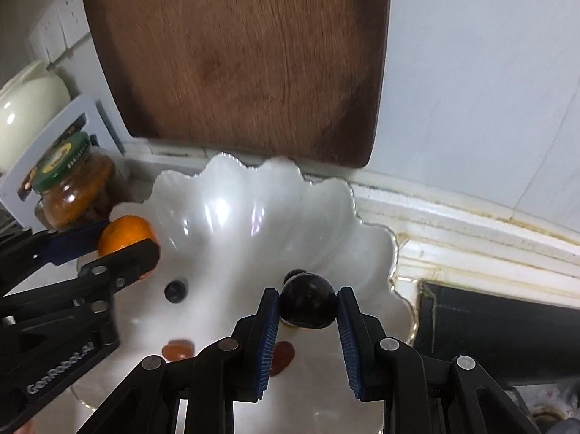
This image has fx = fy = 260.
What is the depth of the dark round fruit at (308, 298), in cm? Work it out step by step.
Physical span ≈ 2.6 cm
Edges: (304, 327), (312, 273)
Span in the image = √((312 - 304)² + (327 - 273)²) = 55 px
Depth = focal length × physical span / span in the image = 260 × 2.6 / 55 = 12.3 cm
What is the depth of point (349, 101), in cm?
14.5
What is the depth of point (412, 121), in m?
0.18
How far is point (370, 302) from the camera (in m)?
0.18
